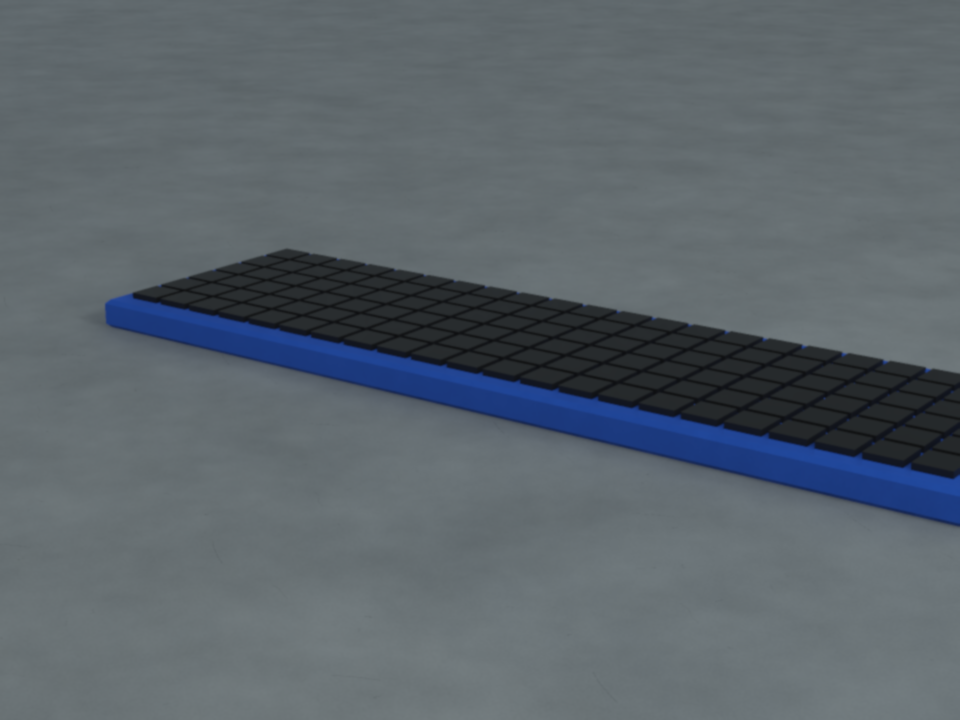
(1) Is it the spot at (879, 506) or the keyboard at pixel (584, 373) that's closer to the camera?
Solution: the spot at (879, 506)
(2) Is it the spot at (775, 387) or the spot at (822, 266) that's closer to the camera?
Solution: the spot at (775, 387)
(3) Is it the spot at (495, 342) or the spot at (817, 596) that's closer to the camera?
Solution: the spot at (817, 596)
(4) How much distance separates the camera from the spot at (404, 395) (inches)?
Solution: 30.4 in
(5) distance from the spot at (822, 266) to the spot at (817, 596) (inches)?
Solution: 17.2 in
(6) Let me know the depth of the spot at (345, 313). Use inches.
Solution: 32.9 in
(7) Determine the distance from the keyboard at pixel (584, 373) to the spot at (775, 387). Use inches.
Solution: 3.1 in
